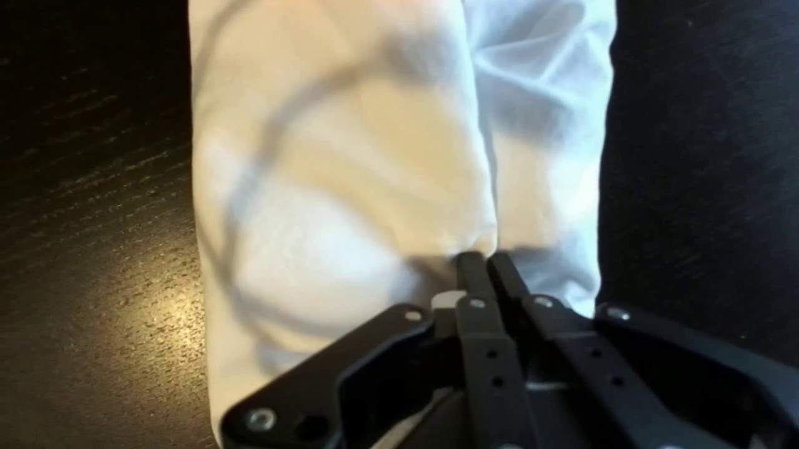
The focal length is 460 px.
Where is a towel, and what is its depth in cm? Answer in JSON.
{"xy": [401, 114], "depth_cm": 15.8}
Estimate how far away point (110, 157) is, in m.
0.188
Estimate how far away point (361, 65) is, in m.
0.158
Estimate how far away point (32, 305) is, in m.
0.190
